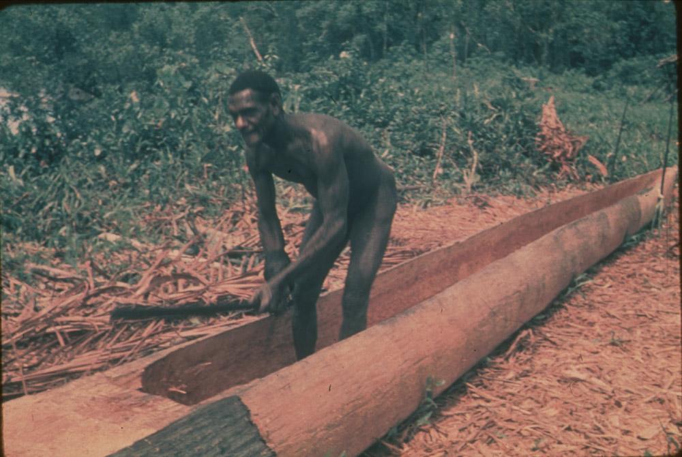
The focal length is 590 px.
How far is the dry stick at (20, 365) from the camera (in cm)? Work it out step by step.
Edge pixels: (14, 342), (27, 395)
Physical size ≈ 25.8 cm
Size in pixels = √((27 − 14)² + (395 − 342)²) = 55 px
Depth = focal length × physical size / size in pixels = 590 × 25.8 / 55 = 276.8 cm
